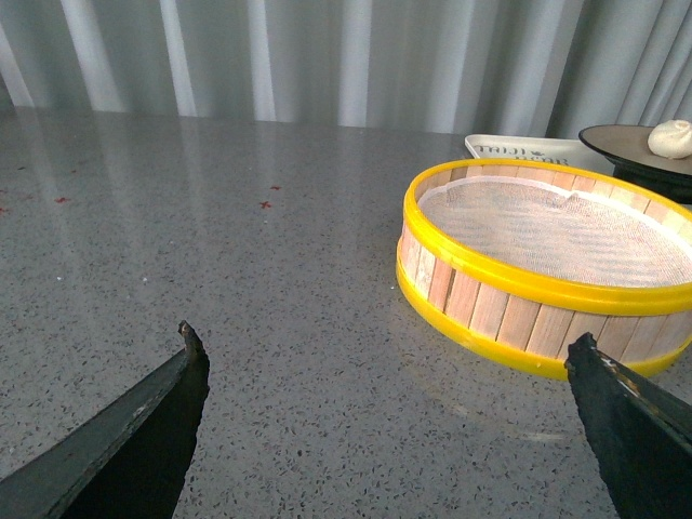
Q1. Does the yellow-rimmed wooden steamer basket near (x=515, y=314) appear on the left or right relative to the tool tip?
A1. right

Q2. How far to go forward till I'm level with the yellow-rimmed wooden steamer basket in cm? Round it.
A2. 13

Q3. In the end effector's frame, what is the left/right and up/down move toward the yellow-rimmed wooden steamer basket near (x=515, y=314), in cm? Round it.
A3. right by 9, down by 9

